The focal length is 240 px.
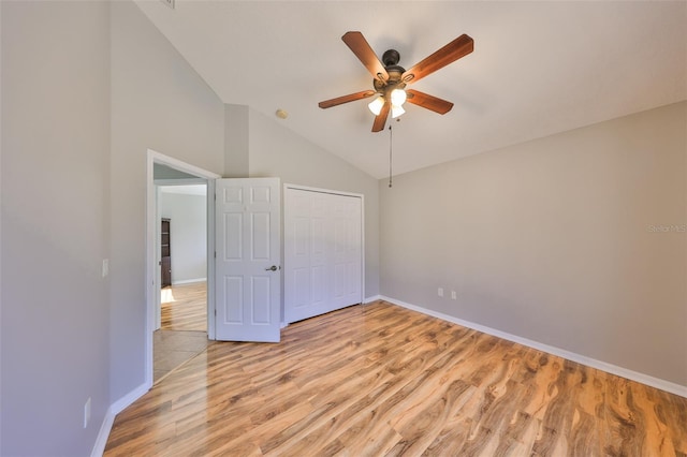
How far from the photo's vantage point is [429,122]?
2824 millimetres

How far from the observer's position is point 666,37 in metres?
1.61

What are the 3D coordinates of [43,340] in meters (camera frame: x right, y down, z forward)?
(-1.32, 0.49, 1.06)

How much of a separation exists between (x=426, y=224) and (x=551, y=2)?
107 inches

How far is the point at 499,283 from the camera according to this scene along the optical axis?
122 inches

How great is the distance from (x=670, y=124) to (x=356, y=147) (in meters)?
3.05

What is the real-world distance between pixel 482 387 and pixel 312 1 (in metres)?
3.38

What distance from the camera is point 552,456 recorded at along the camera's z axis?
1494 millimetres

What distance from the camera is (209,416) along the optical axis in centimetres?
180

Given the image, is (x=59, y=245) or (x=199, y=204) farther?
(x=199, y=204)

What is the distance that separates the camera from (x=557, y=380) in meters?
2.21

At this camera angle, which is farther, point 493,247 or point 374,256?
point 374,256

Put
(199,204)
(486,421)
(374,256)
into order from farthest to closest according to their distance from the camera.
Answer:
(199,204) > (374,256) > (486,421)

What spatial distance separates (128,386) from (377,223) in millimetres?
3834

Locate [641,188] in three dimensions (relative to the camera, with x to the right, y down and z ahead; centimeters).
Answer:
(269, -36, 219)

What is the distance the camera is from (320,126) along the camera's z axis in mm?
3252

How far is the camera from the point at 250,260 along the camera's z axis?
2.97 metres

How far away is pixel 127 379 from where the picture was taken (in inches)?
77.0

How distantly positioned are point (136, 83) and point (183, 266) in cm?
516

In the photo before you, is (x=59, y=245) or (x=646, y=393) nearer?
(x=59, y=245)

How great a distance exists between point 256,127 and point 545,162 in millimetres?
3471

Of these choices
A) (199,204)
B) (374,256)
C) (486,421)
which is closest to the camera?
(486,421)

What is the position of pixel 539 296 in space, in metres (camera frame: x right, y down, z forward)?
(2.24, 0.78, 2.77)
